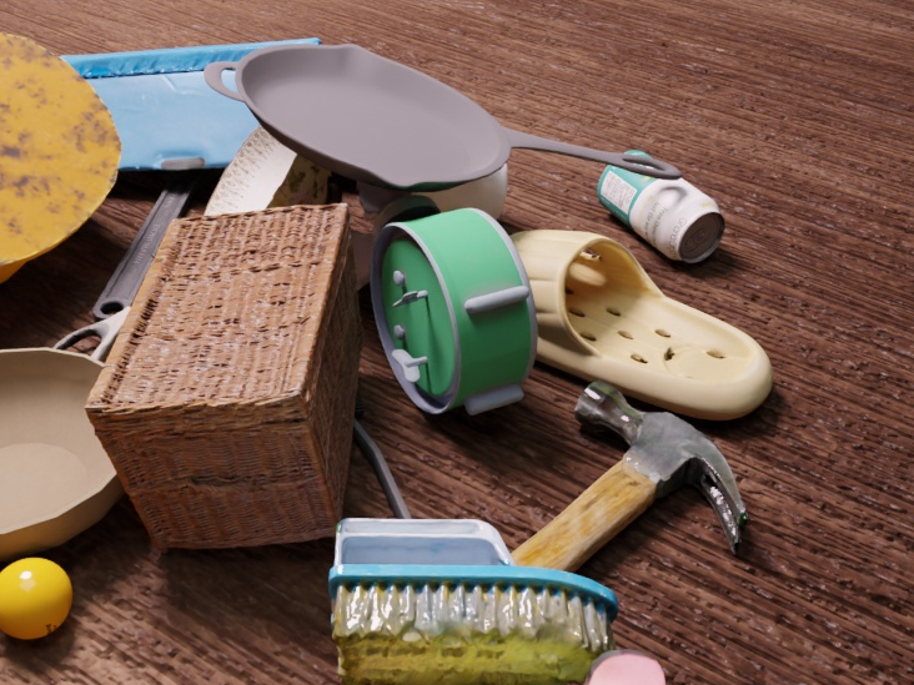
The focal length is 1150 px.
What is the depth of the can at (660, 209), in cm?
89.6
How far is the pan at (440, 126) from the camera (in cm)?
80.7
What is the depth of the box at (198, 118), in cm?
95.4
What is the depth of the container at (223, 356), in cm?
66.2
